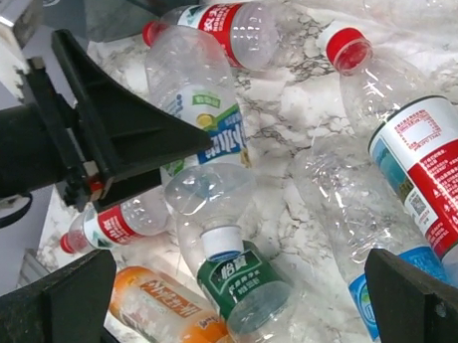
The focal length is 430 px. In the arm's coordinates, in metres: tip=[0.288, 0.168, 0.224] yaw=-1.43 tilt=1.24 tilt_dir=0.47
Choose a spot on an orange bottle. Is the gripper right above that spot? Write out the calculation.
Orange bottle: pixel (155, 306)
Going straight down, the gripper lands at: (449, 278)
Gap right in the image ≈ -0.262 m
Gap up in the image ≈ -0.018 m
Image right, in the arm's axes = (cos(yaw), sin(yaw)) = (cos(-1.43), sin(-1.43)) = (0.140, -0.990)
Image up, in the arm's axes = (-sin(yaw), cos(yaw)) = (0.990, 0.140)
Move = gap right * image right + gap up * image up = -0.262 * (0.140, -0.990) + (-0.018) * (0.990, 0.140) = (-0.055, 0.257) m
Goal = tip + move = (0.288, 0.168) + (-0.055, 0.257) = (0.233, 0.425) m
Length of the move = sqrt((-0.055)^2 + 0.257^2) = 0.263 m
Lined up (within 0.02 m)? 0.263 >= 0.02, so no
